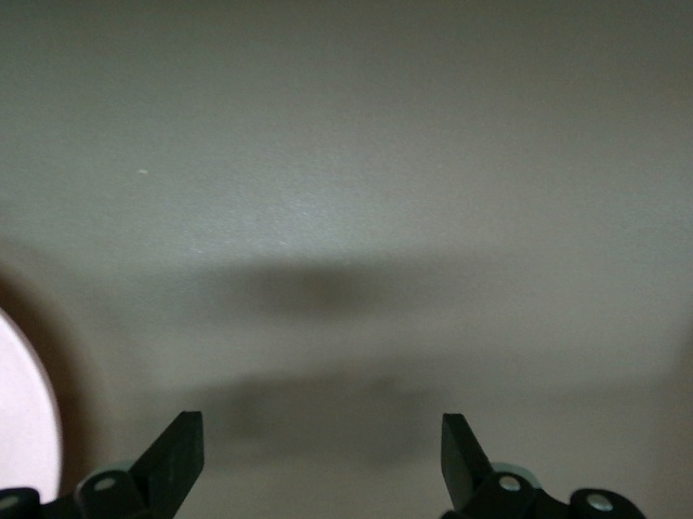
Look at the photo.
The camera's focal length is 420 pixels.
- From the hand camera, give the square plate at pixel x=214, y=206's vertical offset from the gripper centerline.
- The camera can't see the square plate from here.
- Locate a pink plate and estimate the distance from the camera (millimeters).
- x=22, y=423, 188 millimeters
